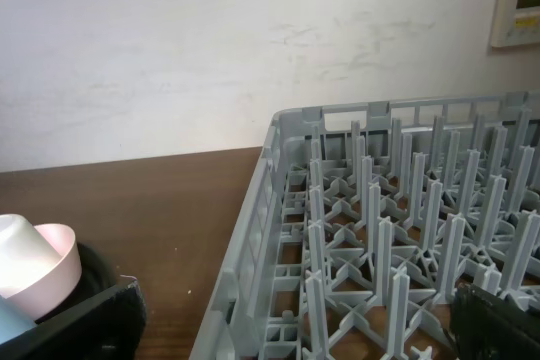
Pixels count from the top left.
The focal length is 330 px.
Moving the pinkish bowl at 41,296 which way, right or left, would make it more off-centre in the picture? Answer: Left.
Seen from the wrist camera, should the robot steer its gripper right or left to approach the light blue cup at 5,323? Answer: Left.
